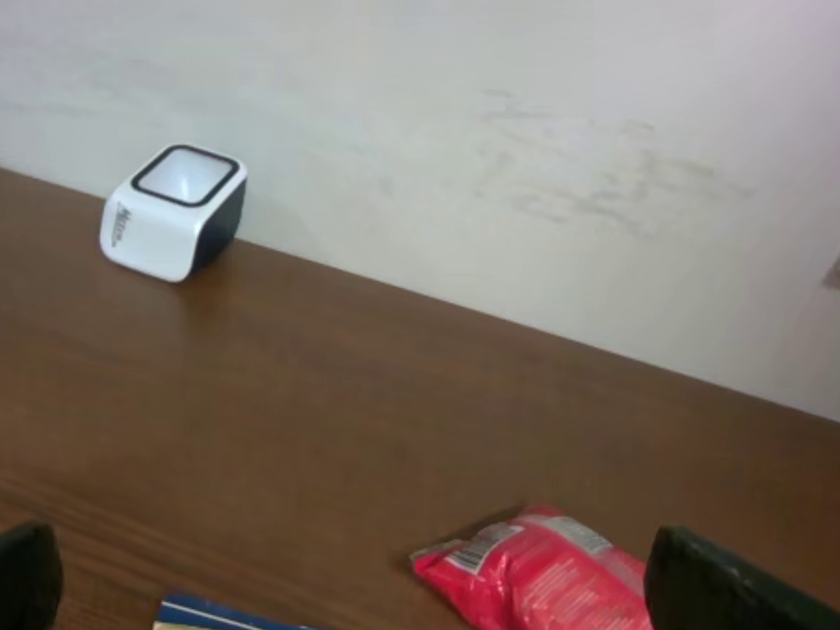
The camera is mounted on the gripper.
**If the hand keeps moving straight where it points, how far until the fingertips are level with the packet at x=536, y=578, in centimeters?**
13.6

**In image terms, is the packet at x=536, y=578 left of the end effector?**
no

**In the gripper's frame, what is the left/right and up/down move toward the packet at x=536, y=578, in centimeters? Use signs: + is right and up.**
[8.5, -14.9]

